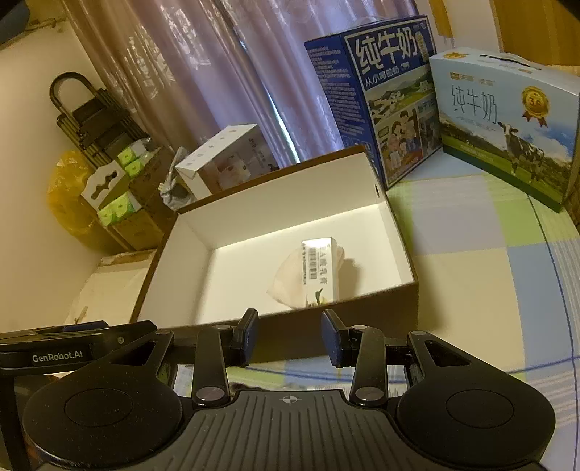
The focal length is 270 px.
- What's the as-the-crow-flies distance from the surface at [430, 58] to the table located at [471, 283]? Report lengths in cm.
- 37.0 centimeters.
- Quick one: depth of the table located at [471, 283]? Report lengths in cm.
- 28.5 centimeters.
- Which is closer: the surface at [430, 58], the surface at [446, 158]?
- The surface at [430, 58].
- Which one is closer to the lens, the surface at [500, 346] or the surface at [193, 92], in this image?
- The surface at [500, 346].
